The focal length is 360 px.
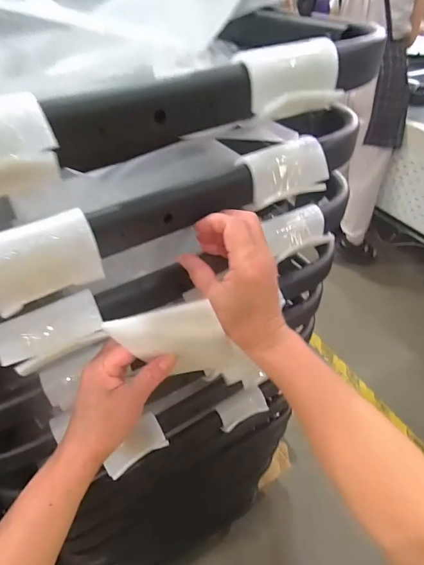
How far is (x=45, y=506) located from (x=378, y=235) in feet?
7.240

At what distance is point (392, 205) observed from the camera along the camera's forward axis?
1979 millimetres

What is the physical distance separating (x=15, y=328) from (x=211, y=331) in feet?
0.523

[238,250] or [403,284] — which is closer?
[238,250]

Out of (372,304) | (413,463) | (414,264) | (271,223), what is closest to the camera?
(413,463)

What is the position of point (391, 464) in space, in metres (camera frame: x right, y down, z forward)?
(0.135, 0.137, 0.272)

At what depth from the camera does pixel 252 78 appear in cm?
25.5

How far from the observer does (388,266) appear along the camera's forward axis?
216.0 cm

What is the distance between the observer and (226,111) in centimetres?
26.3

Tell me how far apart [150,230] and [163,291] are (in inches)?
2.99

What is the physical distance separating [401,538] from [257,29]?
0.547 meters

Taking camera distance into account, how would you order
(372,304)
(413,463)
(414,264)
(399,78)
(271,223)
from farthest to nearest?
1. (372,304)
2. (414,264)
3. (399,78)
4. (271,223)
5. (413,463)

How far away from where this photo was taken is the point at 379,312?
2.260m

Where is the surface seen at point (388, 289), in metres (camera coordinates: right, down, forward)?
(1.071, 0.041, 2.198)

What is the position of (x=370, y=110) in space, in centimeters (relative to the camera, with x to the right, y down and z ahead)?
(78.6, -85.6, 180.2)

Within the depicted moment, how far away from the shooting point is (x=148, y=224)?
28.8cm

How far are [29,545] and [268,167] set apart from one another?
0.345m

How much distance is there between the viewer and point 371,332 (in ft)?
7.587

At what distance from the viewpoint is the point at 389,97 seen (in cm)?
174.3

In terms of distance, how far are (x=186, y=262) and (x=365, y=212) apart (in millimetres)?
1993

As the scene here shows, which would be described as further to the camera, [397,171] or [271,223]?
[397,171]

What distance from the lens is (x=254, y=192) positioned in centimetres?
32.7

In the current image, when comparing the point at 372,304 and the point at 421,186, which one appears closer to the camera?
the point at 421,186
